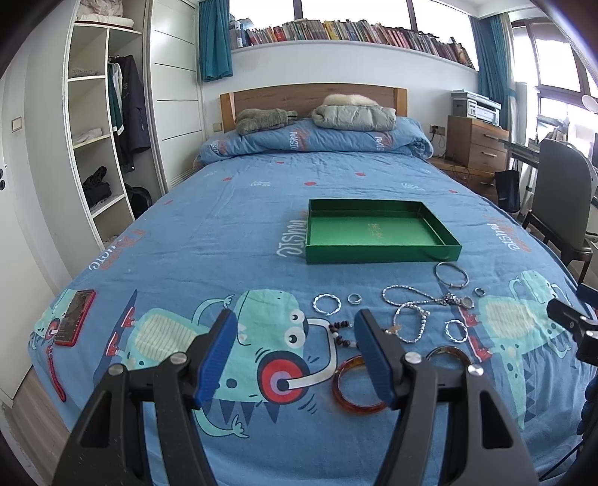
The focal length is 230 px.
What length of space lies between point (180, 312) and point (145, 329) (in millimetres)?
70

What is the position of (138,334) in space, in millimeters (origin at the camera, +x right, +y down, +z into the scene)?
(-249, 132, 285)

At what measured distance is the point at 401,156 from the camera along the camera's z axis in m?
1.279

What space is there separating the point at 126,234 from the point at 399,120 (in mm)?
1750

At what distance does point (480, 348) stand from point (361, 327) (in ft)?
0.877

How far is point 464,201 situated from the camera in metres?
0.634

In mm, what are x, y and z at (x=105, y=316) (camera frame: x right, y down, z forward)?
(-364, 123, 315)

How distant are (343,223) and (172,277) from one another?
380mm

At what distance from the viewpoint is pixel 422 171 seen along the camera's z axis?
98.5 centimetres

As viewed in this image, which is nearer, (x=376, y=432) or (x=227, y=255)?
(x=376, y=432)

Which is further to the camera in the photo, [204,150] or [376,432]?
[204,150]

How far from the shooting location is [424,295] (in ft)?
1.015

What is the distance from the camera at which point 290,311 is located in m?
0.315

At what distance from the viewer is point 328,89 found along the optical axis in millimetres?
1485

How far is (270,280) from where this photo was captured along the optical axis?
370mm

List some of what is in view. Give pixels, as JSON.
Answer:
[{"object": "red-cased phone", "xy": [75, 318]}]

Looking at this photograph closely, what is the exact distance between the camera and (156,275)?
403 millimetres

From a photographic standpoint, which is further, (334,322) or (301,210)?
(301,210)
